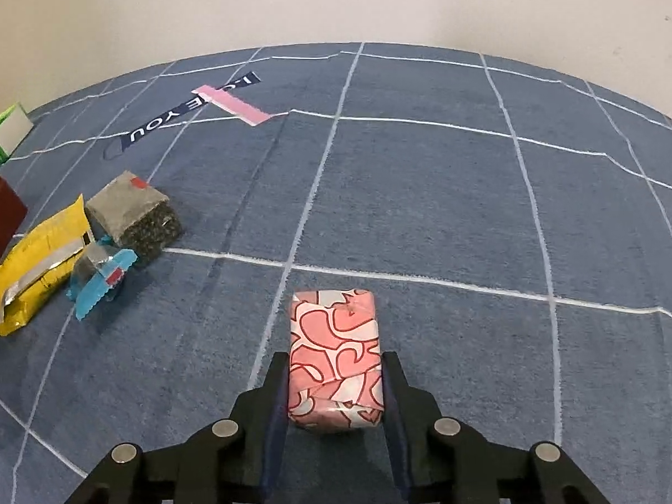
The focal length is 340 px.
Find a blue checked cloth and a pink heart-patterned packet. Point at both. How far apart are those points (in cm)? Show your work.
Blue checked cloth: pixel (447, 188), depth: about 17.6 cm
Pink heart-patterned packet: pixel (336, 349), depth: about 11.0 cm
Offset in the image plane: about 9.4 cm
Depth offset = 17.6 - 11.0 = 6.6 cm
Straight-line distance = sqrt(offset in the image plane^2 + depth offset^2) = sqrt(9.4^2 + 6.6^2) = 11.5 cm
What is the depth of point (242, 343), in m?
0.139
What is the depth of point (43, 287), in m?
0.155
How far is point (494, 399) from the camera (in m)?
0.116
